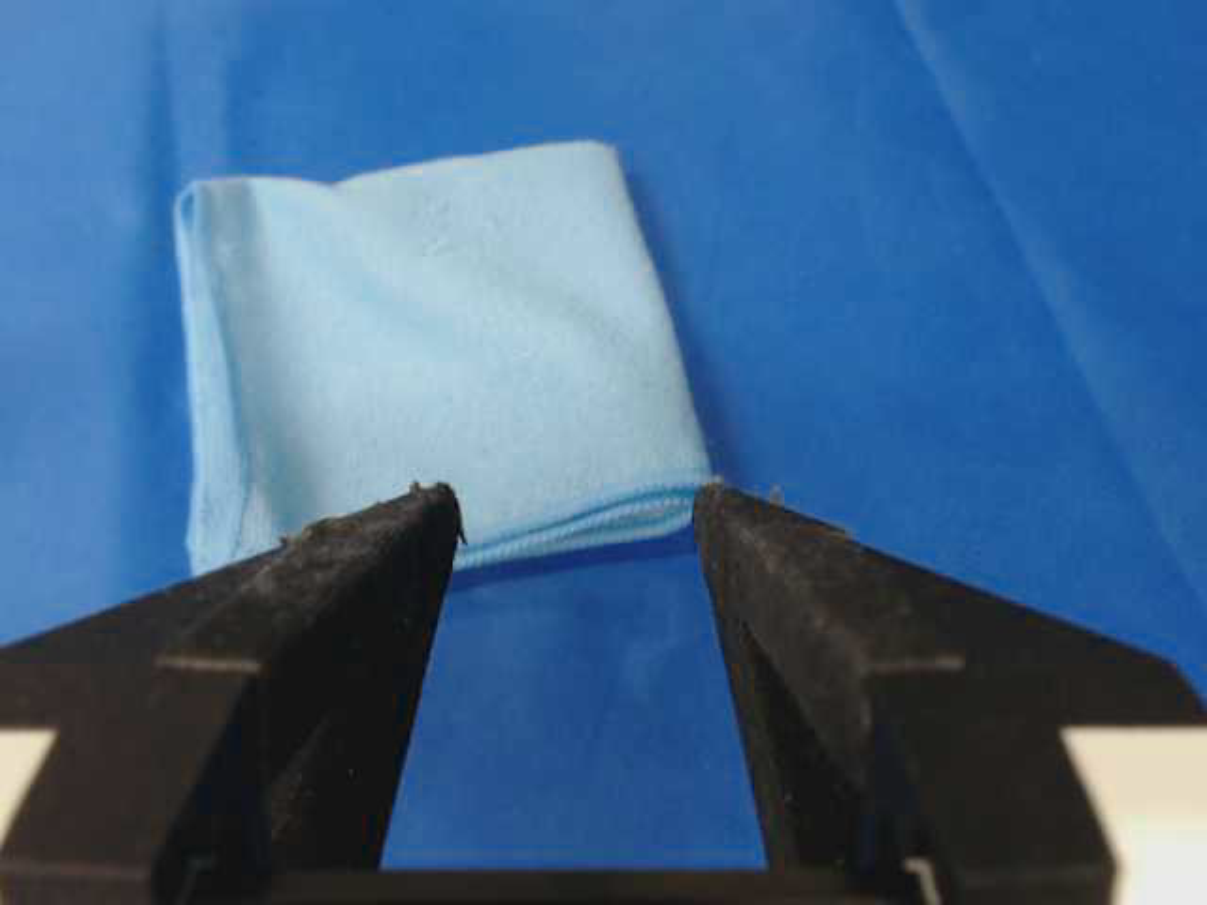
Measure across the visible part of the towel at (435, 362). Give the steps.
Actual span ≈ 14.3 cm
Opposite edges: (190, 388), (674, 338)
Apparent span = √((674 - 190)² + (388 - 338)²) = 487 px
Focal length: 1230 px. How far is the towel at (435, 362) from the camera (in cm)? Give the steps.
Depth = focal length × actual span / apparent span = 1230 × 14.3 / 487 = 36.1 cm
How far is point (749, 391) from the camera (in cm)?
36.5
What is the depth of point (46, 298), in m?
0.39
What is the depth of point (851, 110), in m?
0.43
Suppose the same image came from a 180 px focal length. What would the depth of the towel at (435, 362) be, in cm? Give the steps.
Depth = focal length × actual span / apparent span = 180 × 14.3 / 487 = 5.3 cm
